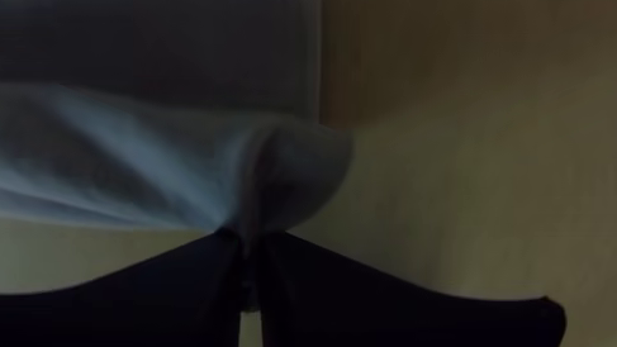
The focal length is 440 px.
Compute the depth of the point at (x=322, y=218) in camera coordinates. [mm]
179 millimeters.
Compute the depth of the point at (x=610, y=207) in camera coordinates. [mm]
181 millimeters.
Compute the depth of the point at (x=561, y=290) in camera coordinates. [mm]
203 millimeters.
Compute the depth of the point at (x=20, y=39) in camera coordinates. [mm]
144 millimeters.
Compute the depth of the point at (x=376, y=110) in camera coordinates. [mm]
160 millimeters.
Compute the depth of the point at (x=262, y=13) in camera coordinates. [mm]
143 millimeters.
